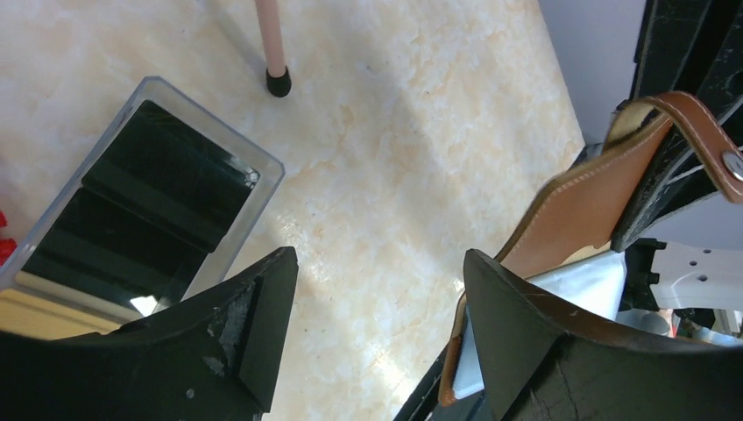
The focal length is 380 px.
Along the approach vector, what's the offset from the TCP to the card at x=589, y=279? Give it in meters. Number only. 0.010
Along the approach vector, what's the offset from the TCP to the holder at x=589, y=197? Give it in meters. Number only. 0.010
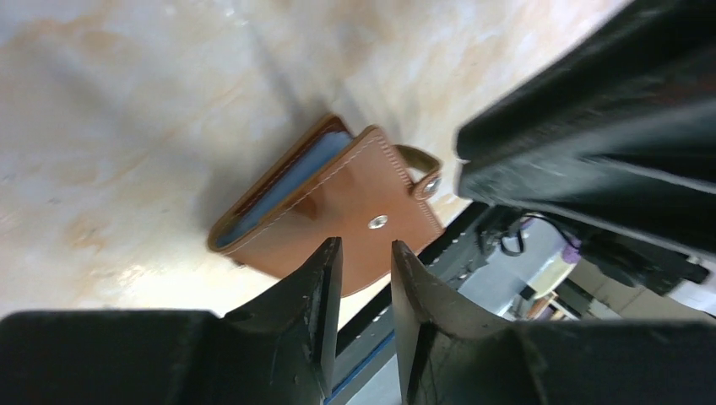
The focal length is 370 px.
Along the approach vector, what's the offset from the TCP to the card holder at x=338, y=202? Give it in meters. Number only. 0.015
